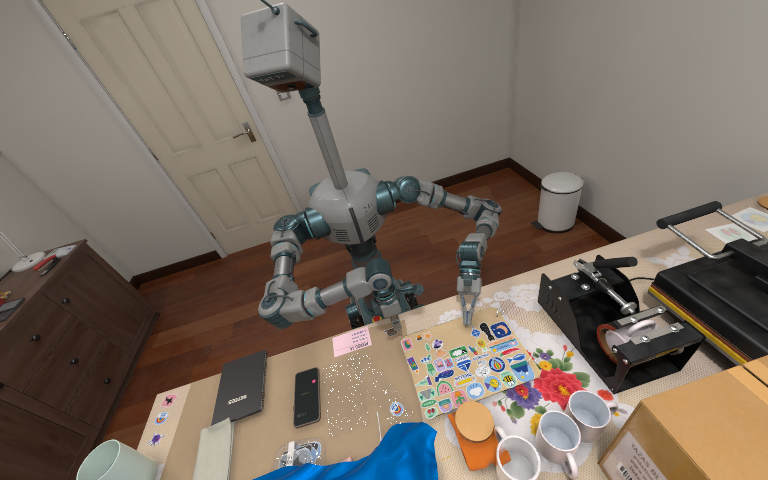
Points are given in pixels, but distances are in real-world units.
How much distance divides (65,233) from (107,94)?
1147 millimetres

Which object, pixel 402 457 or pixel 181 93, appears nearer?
pixel 402 457

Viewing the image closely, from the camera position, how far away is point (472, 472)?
696mm

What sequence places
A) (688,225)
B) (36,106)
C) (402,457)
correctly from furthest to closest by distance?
(36,106) → (688,225) → (402,457)

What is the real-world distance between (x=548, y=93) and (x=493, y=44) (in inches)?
23.32

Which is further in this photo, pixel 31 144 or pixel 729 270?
pixel 31 144

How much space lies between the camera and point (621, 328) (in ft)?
2.48

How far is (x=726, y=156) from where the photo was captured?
51.28 inches

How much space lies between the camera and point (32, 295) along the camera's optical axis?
163.2cm

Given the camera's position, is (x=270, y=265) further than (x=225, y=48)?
Yes

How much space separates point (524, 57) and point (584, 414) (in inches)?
98.30

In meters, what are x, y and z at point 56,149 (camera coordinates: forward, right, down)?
(2.162, -2.295, -0.634)

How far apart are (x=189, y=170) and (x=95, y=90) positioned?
2.275ft

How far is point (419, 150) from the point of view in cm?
276.7

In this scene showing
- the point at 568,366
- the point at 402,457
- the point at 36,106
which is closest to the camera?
the point at 402,457

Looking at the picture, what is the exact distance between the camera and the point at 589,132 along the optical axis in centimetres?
197.0

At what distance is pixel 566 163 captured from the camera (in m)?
2.27

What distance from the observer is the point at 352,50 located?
7.233 feet

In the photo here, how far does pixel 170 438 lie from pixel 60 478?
4.195ft

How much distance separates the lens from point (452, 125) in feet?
8.85

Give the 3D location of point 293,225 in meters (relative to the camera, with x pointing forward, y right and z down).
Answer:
(1.093, -0.320, -0.051)

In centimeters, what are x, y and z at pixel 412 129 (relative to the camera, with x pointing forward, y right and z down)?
(264.0, 24.4, -94.5)

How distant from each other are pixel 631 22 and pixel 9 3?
130.20 inches
